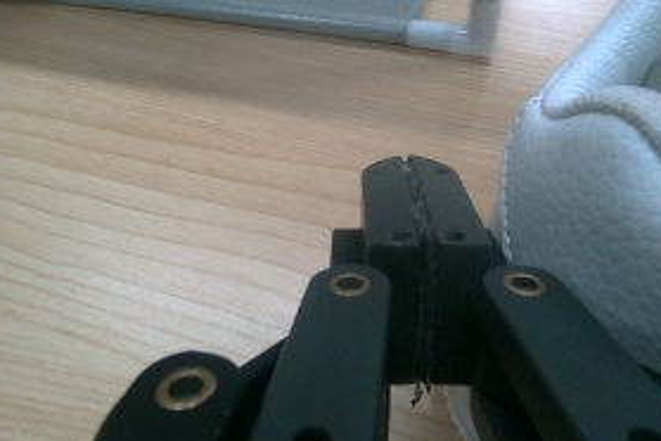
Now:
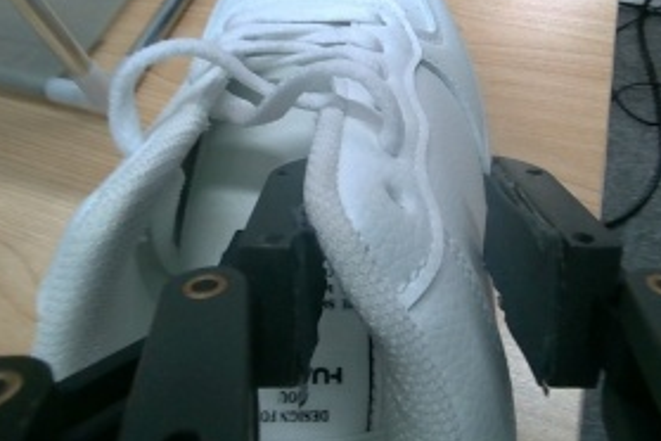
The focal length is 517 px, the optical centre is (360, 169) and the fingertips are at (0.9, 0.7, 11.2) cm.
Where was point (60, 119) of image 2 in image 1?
[421, 64]
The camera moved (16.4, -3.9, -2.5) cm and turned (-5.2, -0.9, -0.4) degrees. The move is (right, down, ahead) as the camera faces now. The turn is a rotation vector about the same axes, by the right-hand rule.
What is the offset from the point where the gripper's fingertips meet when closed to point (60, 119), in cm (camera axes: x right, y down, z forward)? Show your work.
In image 1: (421, 64)
Lens distortion: small
With the camera's turn undone = (421, 64) rotated by (5.2, 0.9, 0.4) degrees = (432, 14)
Disparity in x = 432 − 60 = 372 px
Pixels from centre = 432 − 360 = 72 px
Depth = (focal length × move right − pixels from centre × move ahead) / disparity = (517 × 16.4 − 72 × (-2.5)) / 372 = (8478.8 − (-180)) / 372 = 8658.8 / 372 = 23.3 cm
Right of the camera ≈ -13.7 cm
Down from the camera ≈ -2.3 cm
From the fingertips = (right, down, depth) − fingertips = (-13.7, -2.3, 23.3) − (0.9, 0.7, 11.2) = (-14.6, -3.0, 12.1) cm
Between the fingers? no
